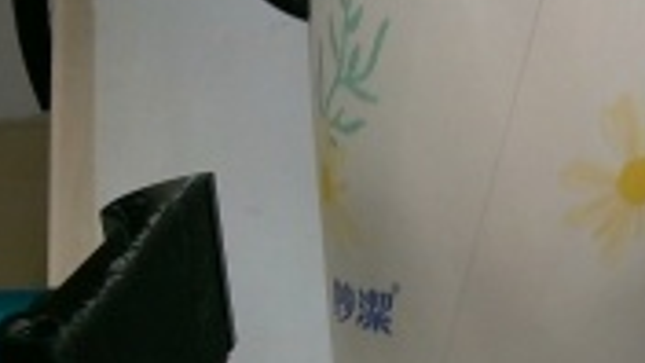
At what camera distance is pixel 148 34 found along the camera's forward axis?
0.945 ft

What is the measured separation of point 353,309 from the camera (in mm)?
105

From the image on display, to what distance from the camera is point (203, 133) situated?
0.862ft

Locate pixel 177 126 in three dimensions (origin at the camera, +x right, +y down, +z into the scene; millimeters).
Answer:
(-44, -17, 265)

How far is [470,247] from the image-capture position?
0.094 m

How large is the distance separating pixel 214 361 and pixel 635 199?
0.056 meters

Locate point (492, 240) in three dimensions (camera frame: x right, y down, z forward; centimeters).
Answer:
(2.0, 0.7, 9.3)

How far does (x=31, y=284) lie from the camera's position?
1.166ft

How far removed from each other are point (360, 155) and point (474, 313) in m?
0.024

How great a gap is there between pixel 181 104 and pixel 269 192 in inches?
1.78

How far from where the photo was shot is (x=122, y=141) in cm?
26.3

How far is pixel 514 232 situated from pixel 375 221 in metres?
0.018

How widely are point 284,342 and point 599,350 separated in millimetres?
136

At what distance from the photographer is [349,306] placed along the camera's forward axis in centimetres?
10.6

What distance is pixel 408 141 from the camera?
0.315 feet

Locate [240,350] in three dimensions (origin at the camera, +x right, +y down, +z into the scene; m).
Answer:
(-0.022, 0.046, 0.219)

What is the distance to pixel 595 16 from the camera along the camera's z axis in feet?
0.289
